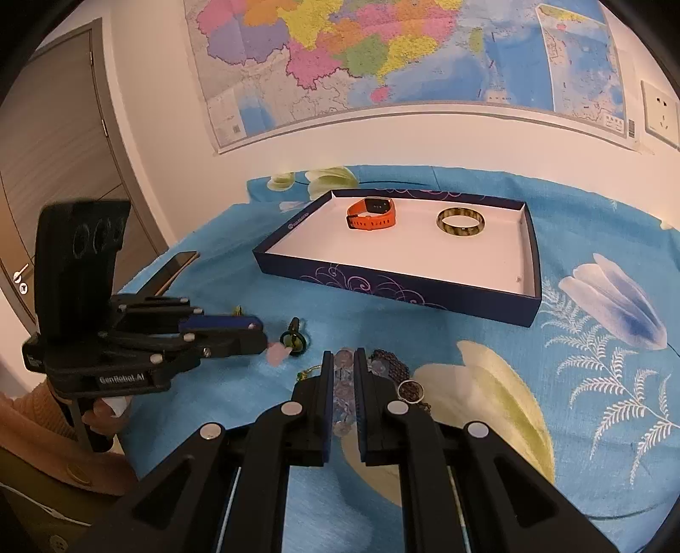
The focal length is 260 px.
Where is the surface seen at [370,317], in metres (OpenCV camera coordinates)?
(0.024, 0.019, 0.217)

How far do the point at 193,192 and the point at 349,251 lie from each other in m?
0.820

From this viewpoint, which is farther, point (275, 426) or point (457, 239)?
point (457, 239)

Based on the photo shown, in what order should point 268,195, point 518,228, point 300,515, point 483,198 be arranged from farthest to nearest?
point 268,195
point 483,198
point 518,228
point 300,515

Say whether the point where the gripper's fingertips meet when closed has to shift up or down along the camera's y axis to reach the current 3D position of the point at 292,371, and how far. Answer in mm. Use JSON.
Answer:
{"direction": "down", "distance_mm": 23}

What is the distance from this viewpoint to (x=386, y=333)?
0.200m

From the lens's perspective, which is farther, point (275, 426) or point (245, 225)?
point (245, 225)

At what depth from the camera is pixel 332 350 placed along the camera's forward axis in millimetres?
200

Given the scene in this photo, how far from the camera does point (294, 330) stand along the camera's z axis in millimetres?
211

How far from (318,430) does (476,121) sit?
423mm

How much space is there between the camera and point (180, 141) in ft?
2.146

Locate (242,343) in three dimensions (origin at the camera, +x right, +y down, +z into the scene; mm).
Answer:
(-61, 30, 151)

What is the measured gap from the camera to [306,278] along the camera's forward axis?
10.67 inches

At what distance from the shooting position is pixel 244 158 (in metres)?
0.579

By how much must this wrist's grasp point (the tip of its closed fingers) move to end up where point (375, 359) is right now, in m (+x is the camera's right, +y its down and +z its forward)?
(0.024, 0.011, 0.056)

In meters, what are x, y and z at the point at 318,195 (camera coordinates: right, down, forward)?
(-0.046, -0.201, 0.503)

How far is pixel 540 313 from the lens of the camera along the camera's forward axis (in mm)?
173

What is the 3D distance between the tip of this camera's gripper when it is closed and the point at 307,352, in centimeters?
8.0

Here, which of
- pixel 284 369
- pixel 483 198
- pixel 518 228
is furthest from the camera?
pixel 483 198

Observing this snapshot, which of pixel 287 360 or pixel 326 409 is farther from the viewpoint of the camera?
pixel 287 360

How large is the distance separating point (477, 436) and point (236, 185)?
0.775 meters

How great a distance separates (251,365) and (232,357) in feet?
0.079

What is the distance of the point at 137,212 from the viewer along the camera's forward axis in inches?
37.99

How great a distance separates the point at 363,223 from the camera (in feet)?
1.061

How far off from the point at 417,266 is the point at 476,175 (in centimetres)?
21.7

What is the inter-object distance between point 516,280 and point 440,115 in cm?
28.2

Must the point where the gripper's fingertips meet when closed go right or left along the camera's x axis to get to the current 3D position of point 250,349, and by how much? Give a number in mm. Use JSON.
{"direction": "left", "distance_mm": 59}
